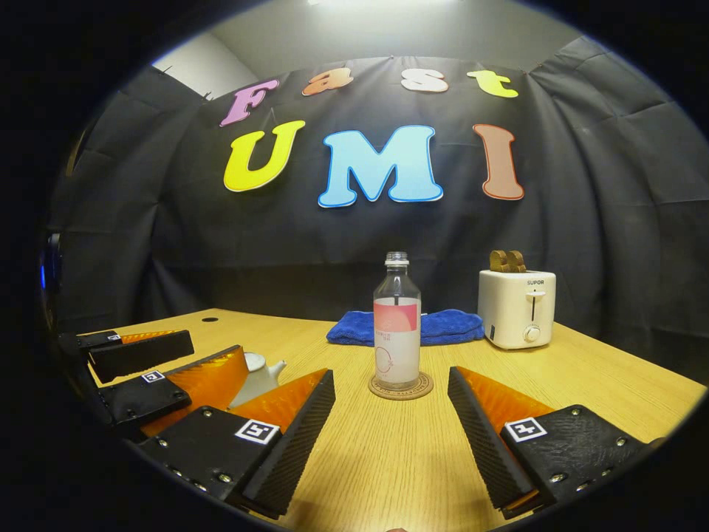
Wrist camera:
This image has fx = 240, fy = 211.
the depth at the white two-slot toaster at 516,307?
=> 324 mm
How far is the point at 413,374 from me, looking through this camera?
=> 261 mm
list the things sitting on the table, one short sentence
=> There's a bottle on a round coaster, a folded blue cloth, a white toaster with bread in it, and a white pot with a spout partly hidden by the gripper parts.
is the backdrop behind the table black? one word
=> Yes
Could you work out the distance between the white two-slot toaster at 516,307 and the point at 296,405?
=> 379 mm
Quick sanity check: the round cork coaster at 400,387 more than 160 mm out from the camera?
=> yes
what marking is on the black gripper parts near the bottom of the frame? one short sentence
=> They have small square black-and-white fiducial-style tags on them.
